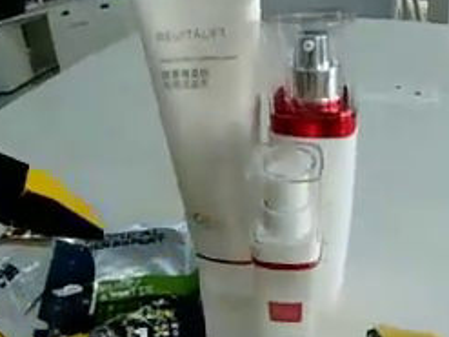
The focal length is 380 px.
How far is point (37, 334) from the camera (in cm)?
21.2
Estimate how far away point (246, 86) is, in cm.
16.6
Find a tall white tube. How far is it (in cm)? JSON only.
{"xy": [195, 15], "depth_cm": 15.5}
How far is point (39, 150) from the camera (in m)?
0.451
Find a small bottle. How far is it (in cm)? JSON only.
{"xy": [284, 237], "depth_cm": 14.2}
